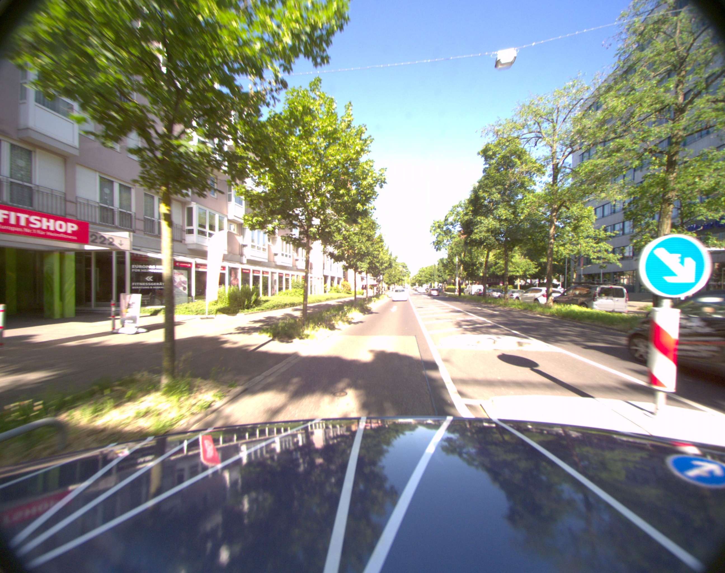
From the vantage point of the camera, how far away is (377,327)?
10.4 m

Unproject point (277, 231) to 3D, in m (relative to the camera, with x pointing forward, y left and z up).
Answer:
(9.42, 3.22, 2.14)

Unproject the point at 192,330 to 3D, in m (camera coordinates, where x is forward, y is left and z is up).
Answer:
(8.74, 5.89, -1.40)

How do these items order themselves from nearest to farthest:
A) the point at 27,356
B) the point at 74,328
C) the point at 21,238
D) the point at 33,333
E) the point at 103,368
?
the point at 103,368 → the point at 27,356 → the point at 21,238 → the point at 33,333 → the point at 74,328

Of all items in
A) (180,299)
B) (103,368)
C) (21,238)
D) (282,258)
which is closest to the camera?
(103,368)

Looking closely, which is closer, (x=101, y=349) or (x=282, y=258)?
(x=101, y=349)

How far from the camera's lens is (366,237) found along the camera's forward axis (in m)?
18.2

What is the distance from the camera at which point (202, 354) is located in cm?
585

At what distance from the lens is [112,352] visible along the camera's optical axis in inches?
229

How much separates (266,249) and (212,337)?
1703cm

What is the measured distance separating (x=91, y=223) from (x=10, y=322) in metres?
4.58

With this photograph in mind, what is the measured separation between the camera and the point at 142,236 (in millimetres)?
13082

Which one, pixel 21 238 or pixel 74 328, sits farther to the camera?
pixel 74 328

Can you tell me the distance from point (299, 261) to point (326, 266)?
6.99 meters

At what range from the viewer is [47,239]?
732 cm

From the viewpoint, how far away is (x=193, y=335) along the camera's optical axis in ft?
25.8

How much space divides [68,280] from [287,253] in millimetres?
18047

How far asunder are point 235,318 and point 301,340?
18.9 feet

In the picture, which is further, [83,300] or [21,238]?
[83,300]

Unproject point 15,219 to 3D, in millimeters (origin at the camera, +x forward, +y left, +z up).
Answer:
(6739, 9216, 1839)

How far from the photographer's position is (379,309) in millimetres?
18976

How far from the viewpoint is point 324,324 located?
9.46 metres

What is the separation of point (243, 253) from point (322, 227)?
47.6ft
